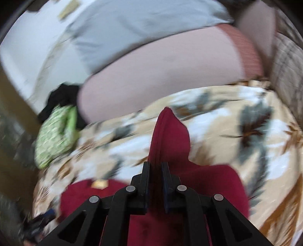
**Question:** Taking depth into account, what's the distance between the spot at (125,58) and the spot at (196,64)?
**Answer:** The distance is about 9.9 in.

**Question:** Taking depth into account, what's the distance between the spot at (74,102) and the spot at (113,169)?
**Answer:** The distance is about 15.8 in.

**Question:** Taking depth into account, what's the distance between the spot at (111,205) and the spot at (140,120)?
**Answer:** The distance is about 12.3 in.

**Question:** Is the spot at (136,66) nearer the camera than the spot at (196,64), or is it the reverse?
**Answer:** The spot at (196,64) sits closer.

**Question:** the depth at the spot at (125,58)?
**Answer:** Maybe 15.2 in.

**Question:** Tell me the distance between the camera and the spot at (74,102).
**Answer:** The camera is 19.1 in from the spot at (74,102).

